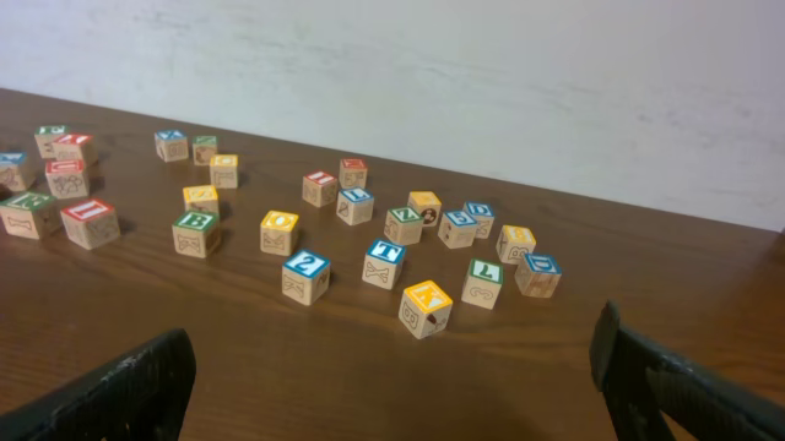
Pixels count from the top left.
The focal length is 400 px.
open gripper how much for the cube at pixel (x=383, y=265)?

3.1 cm

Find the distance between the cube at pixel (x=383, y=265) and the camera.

35.0 cm

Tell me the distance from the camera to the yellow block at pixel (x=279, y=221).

37.7 cm

